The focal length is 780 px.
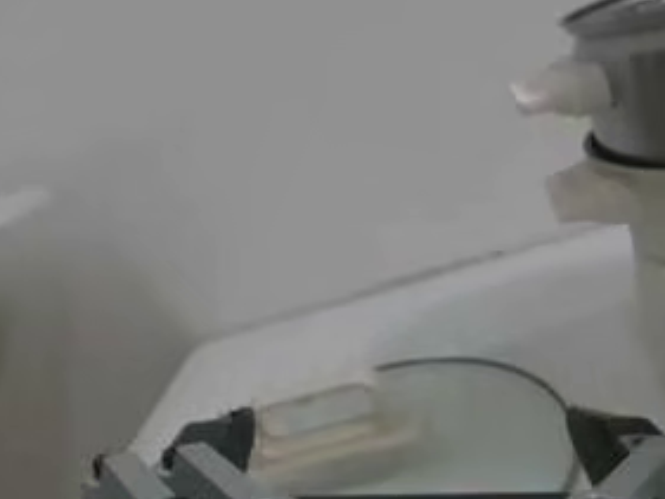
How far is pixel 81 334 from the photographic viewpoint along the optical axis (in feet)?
2.80

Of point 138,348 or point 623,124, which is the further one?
point 138,348

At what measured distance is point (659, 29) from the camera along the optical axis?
1.069 feet

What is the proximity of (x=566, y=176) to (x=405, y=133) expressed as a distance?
1.098 feet

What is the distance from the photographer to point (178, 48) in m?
0.76

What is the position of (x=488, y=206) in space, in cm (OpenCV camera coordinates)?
(15.4, -4.2, 76.3)

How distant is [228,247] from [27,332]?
0.819 feet

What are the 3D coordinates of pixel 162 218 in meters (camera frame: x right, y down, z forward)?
(-0.173, -0.031, 0.805)

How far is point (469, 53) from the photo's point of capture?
724 mm

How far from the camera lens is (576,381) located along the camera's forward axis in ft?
1.61

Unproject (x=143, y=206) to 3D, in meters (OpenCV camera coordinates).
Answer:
(-0.192, -0.043, 0.804)

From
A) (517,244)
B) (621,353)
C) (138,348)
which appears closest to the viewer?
(621,353)

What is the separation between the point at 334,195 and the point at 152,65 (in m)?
0.22

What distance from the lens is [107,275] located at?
32.68 inches

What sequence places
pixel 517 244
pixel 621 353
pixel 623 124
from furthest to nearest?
pixel 517 244 > pixel 621 353 > pixel 623 124

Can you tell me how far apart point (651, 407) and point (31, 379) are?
67.9 centimetres

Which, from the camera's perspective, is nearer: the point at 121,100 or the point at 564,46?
the point at 564,46

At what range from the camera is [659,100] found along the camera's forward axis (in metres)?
0.34

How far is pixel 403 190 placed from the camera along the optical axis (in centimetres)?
76.8

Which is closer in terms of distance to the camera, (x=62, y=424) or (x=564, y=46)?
(x=564, y=46)

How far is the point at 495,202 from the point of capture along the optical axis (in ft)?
2.50

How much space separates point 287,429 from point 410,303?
0.907 ft

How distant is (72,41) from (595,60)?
55.5 centimetres
